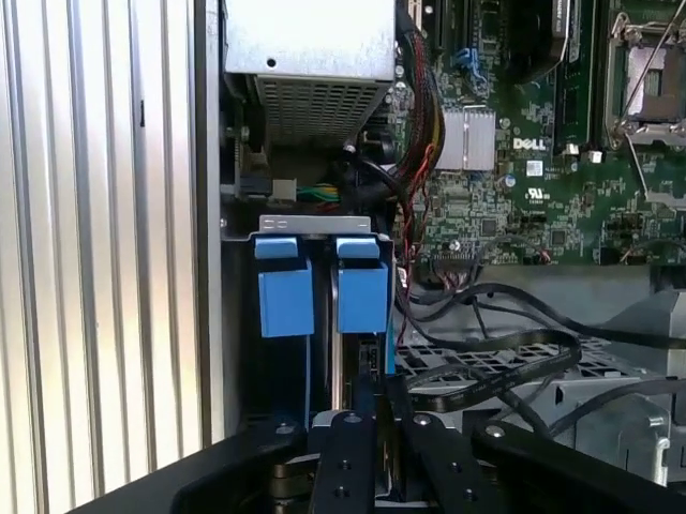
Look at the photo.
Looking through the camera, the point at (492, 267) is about 33.2 cm away.
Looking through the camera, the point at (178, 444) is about 31.9 cm away.
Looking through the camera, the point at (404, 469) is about 9.7 cm away.
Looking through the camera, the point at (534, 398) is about 24.9 cm away.
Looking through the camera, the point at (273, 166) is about 29.0 cm away.
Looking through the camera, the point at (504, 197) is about 31.9 cm away.
